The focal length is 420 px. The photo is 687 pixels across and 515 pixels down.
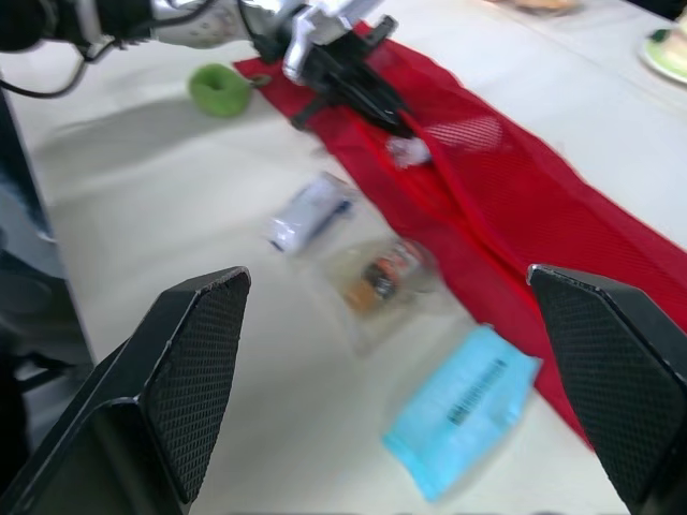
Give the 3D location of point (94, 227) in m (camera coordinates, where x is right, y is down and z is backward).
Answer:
(-0.194, -0.024, -0.325)

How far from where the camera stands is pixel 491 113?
15.90 inches

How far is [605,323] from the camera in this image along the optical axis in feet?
0.23

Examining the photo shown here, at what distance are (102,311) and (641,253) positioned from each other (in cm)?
40.1

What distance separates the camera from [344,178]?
0.37 m

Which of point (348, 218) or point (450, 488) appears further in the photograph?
point (348, 218)

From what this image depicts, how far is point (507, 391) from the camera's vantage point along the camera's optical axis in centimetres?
23.9

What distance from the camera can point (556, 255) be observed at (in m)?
0.32

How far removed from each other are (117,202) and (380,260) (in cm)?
22.1

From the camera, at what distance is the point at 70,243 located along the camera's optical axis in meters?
0.32

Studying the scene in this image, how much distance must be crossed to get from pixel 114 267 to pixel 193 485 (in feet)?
0.90

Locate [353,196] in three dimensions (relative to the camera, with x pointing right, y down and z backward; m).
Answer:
(0.008, -0.052, -0.353)

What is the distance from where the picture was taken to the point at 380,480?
225 millimetres

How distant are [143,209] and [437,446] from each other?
0.28m

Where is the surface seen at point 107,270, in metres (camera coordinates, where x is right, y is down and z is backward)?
(-0.170, 0.009, -0.302)

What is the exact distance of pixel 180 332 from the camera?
2.61 inches

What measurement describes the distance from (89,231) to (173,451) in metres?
0.32

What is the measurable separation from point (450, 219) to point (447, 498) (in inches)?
7.76

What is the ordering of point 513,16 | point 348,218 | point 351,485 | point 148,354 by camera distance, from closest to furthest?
point 148,354, point 351,485, point 348,218, point 513,16

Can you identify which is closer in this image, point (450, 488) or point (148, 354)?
point (148, 354)

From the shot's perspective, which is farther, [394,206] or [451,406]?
[394,206]

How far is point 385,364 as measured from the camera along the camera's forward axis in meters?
0.27

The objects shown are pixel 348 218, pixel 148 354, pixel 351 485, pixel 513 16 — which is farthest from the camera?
pixel 513 16
